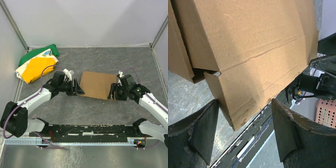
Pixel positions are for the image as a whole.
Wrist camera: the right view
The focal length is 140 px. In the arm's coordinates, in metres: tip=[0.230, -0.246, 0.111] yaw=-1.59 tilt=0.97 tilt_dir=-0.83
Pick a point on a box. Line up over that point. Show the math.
Box: at (253, 42)
Spot straight below the gripper: (243, 101)
Error right in the image ~ 0.010 m
Error up in the image ~ 0.062 m
Image right, in the arm's axes = (cos(yaw), sin(yaw)) = (cos(-1.59), sin(-1.59)) = (-0.019, -1.000)
Image up, in the arm's axes = (-sin(yaw), cos(yaw)) = (1.000, -0.019)
Move = error right * image right + error up * image up = 0.010 * (-0.019, -1.000) + 0.062 * (1.000, -0.019) = (0.062, -0.011) m
New position = tip + move = (0.230, -0.246) + (0.062, -0.011) = (0.292, -0.257) m
Distance to move = sqrt(0.062**2 + (-0.011)**2) = 0.063 m
Lined up to begin with (within 0.02 m)? 0.063 >= 0.02, so no
